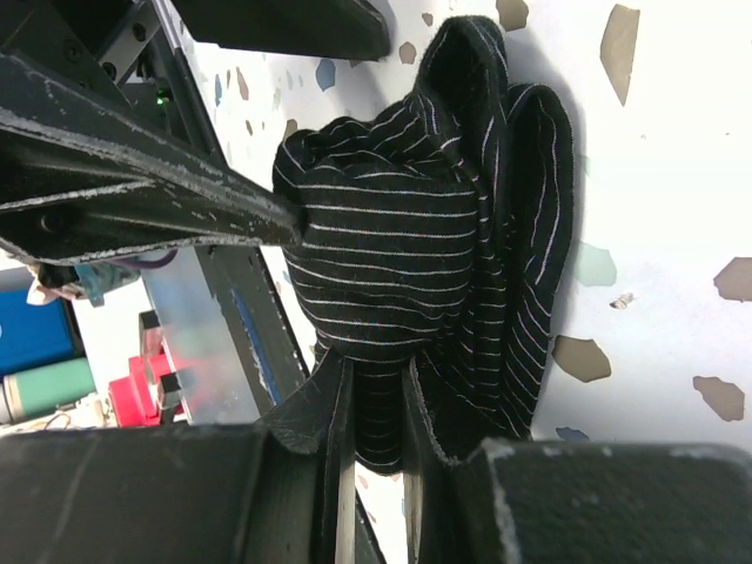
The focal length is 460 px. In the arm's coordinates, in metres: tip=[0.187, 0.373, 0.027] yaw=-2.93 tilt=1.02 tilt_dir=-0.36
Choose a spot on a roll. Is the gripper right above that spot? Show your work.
Roll: pixel (400, 247)
Spot straight below the gripper: (432, 326)
Error right in the picture ≈ 0.025 m (measured in the arm's xy plane; from this camera angle, the point appears left of the landing spot)
Error up in the picture ≈ 0.042 m
Picture right, in the arm's axes = (cos(yaw), sin(yaw)) = (cos(-2.93), sin(-2.93)) = (-0.978, -0.210)
Picture up, in the arm's axes = (-sin(yaw), cos(yaw)) = (0.210, -0.978)
Move = error right · picture right + error up · picture up = 0.025 · (-0.978, -0.210) + 0.042 · (0.210, -0.978) = (-0.016, -0.046) m
New position = tip + move = (0.187, 0.373) + (-0.016, -0.046) = (0.171, 0.327) m
Length of the move = √((-0.016)² + (-0.046)²) = 0.049 m
Lined up (within 0.02 m)? 0.049 ≥ 0.02, so no
